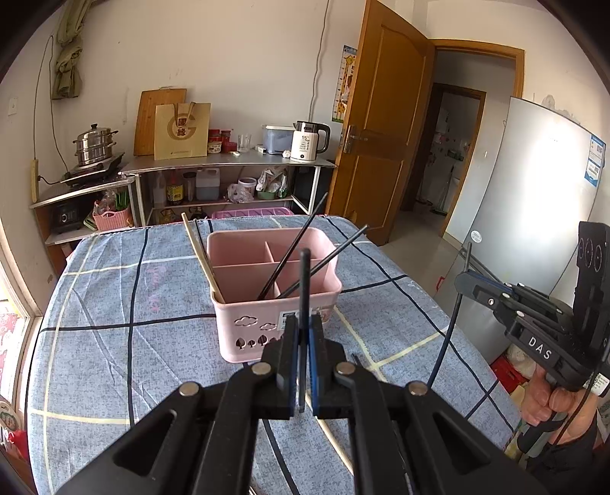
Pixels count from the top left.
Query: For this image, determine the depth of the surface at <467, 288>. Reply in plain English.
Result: Maybe 15.9 cm.
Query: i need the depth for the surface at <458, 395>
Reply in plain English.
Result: Maybe 25.8 cm.
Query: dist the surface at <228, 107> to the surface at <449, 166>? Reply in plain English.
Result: 354.7 cm
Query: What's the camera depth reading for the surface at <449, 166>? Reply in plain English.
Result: About 312.4 cm.
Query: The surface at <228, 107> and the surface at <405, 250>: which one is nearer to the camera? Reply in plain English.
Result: the surface at <228, 107>
